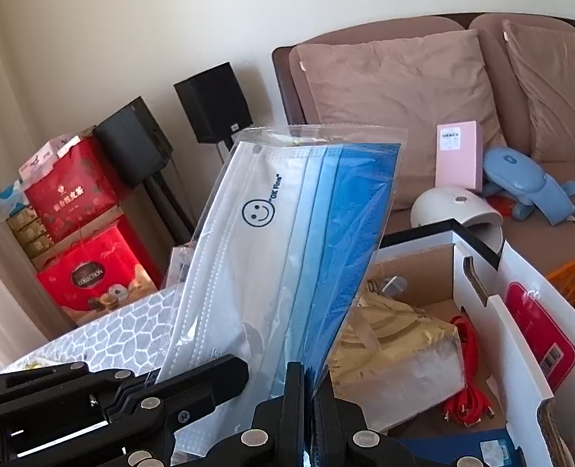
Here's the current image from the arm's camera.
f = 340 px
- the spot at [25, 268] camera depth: 81.3cm
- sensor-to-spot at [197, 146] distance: 116.4cm
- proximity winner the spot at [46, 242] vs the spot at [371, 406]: The spot at [371, 406]
